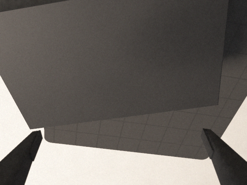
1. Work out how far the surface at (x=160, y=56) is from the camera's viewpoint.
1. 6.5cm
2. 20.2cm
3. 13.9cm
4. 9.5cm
2.
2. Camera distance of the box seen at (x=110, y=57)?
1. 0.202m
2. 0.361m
1.
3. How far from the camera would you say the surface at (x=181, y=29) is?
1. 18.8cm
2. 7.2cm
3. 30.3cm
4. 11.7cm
1.
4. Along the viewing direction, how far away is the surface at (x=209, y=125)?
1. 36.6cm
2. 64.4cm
1.
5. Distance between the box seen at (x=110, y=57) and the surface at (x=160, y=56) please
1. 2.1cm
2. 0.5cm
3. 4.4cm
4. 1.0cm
3.
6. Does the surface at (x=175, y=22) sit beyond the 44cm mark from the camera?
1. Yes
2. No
2.
